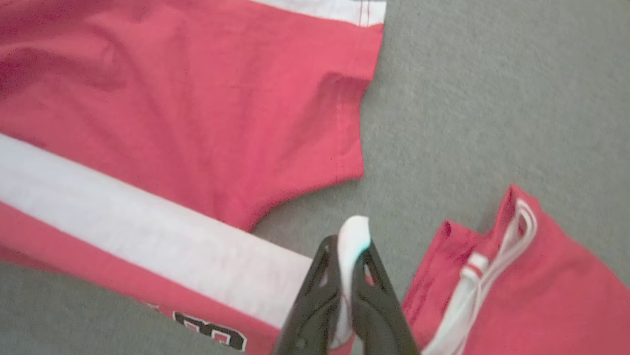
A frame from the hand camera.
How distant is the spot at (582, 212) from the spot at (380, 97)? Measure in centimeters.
17.1

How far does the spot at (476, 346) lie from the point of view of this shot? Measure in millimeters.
181

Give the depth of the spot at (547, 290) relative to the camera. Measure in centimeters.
18.2

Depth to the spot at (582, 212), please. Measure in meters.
0.220

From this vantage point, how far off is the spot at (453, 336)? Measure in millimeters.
180

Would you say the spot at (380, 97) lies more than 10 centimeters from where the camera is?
yes

